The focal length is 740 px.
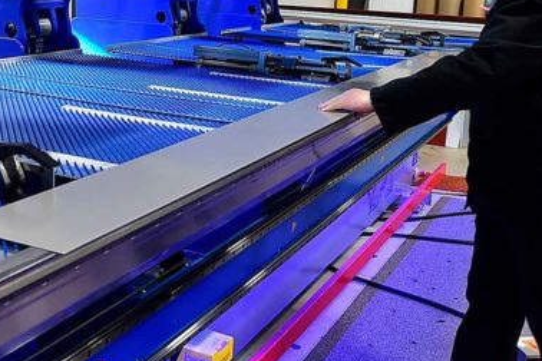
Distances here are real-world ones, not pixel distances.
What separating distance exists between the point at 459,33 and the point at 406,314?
2214 millimetres

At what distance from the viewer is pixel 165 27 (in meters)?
3.59

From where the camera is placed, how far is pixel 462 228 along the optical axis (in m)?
3.94

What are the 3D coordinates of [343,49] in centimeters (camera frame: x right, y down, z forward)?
(34, -62, 348)

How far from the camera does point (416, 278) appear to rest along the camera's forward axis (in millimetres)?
3323

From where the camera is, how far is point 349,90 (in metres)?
1.91

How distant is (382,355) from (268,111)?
114 centimetres

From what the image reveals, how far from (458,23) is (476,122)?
3.24m

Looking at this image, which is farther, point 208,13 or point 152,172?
point 208,13

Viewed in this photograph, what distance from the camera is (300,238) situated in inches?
89.4

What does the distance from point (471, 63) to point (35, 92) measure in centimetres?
116

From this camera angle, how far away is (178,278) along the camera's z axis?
61.4 inches

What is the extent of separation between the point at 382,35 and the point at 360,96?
224cm

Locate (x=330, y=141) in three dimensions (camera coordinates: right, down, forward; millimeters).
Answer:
(146, -99, 1828)

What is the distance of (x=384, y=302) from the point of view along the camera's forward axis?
10.0 ft

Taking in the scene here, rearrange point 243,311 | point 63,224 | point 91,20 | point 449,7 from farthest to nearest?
point 449,7
point 91,20
point 243,311
point 63,224

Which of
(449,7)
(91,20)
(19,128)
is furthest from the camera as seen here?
(449,7)

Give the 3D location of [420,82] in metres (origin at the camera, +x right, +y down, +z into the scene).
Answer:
(0.36, -0.23, 1.76)

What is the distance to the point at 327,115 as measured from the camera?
191cm

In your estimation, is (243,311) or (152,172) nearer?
(152,172)

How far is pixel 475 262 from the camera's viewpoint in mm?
2127

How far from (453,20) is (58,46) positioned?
3110 mm

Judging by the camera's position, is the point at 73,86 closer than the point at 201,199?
No
